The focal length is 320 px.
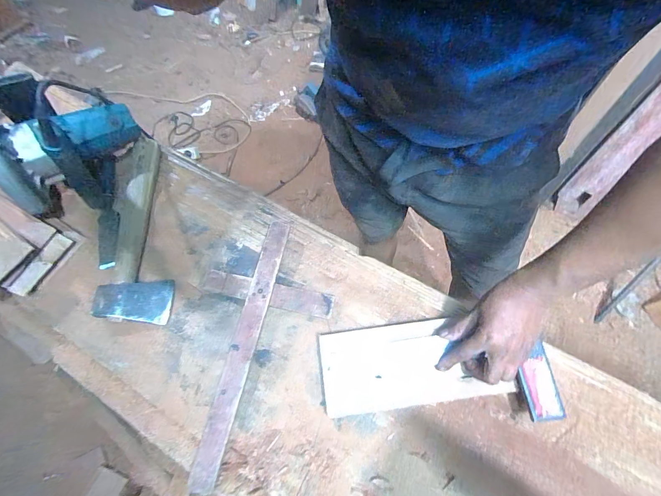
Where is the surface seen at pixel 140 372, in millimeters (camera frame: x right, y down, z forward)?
(-295, 193, 495)

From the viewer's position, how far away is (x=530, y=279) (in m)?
0.381

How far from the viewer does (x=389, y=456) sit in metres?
0.438

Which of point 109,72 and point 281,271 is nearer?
point 281,271

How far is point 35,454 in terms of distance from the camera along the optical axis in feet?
3.573

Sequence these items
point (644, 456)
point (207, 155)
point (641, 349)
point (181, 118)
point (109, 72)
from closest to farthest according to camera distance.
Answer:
point (644, 456), point (641, 349), point (207, 155), point (181, 118), point (109, 72)

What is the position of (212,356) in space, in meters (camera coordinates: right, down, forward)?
(-0.183, 0.168, 0.495)

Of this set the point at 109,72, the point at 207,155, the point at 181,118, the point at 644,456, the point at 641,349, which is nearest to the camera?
the point at 644,456

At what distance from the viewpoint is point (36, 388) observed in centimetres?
112.4

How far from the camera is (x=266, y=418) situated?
1.524 ft

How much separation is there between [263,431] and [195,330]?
0.187 meters

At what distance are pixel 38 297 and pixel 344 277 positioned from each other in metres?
0.544

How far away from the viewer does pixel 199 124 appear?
66.34 inches

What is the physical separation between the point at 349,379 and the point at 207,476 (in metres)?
0.228

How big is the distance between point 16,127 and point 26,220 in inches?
5.67

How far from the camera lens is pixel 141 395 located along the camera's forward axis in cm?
48.6

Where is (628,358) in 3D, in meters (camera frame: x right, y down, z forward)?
(0.966, 0.357, 1.034)

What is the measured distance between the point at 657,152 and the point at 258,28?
243.8cm

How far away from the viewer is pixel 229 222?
0.592 metres

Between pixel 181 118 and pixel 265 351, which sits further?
pixel 181 118

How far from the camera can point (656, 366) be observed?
1.037 meters

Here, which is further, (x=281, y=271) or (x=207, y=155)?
(x=207, y=155)

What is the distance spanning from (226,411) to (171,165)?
1.549 ft
